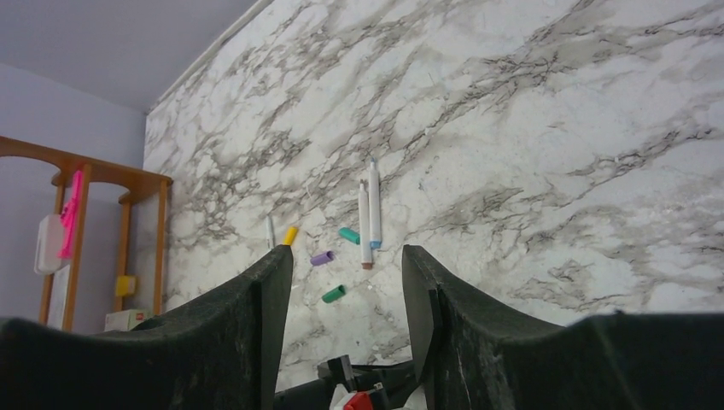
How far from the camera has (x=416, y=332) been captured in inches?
4.57

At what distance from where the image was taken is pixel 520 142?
361mm

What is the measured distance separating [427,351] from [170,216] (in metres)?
0.784

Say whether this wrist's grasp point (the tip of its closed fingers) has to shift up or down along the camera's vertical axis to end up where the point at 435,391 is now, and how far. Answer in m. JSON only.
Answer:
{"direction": "down", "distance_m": 0.027}

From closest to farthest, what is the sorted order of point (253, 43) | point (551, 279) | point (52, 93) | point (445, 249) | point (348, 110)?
1. point (551, 279)
2. point (445, 249)
3. point (348, 110)
4. point (253, 43)
5. point (52, 93)

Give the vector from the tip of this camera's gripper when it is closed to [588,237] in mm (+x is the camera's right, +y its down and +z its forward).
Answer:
(197, 7, 163)

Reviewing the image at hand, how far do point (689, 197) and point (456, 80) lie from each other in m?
0.242

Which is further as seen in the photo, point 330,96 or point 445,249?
point 330,96

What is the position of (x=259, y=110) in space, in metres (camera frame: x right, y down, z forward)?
(-0.181, -0.167, 0.637)

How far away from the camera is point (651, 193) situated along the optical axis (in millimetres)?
292

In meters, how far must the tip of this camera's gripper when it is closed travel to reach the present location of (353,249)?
0.312

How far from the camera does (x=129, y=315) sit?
69.9 cm

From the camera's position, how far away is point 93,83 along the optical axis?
860 mm

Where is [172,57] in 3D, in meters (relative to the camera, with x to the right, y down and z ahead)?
(-0.432, -0.338, 0.827)

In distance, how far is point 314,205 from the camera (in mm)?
514

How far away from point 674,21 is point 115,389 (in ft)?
1.393

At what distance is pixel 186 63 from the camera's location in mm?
847

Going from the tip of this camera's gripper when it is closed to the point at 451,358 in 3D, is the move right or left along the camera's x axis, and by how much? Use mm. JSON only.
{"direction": "right", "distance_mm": 24}

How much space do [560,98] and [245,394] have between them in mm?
366

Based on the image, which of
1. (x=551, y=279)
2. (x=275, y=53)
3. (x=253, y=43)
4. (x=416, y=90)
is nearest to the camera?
(x=551, y=279)

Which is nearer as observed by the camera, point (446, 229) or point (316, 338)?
point (446, 229)

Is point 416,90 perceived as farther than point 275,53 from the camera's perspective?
No

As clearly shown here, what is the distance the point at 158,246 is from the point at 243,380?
0.744 meters

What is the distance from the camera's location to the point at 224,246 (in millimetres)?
627

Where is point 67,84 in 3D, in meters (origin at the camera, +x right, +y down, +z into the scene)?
(-0.693, -0.287, 0.851)

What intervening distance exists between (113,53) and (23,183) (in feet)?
1.058

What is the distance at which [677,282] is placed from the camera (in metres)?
0.272
